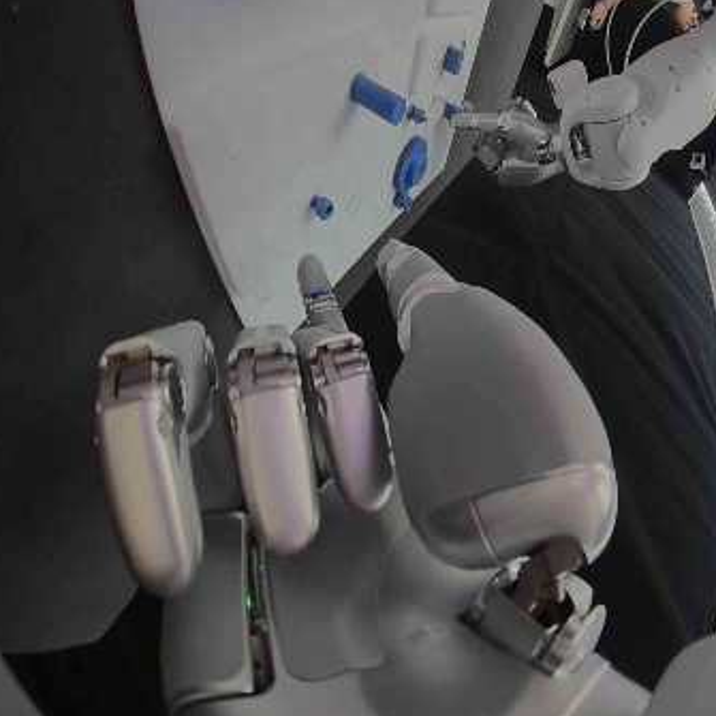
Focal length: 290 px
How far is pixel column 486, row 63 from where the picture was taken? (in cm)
approx. 32.0 cm
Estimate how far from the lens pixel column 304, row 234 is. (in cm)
approx. 21.1 cm
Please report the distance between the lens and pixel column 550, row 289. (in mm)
approx. 813 mm
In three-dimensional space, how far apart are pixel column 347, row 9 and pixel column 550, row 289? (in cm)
approx. 95.7 cm
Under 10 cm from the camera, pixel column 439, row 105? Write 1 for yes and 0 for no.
0
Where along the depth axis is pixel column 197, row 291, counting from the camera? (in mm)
approx. 181 mm
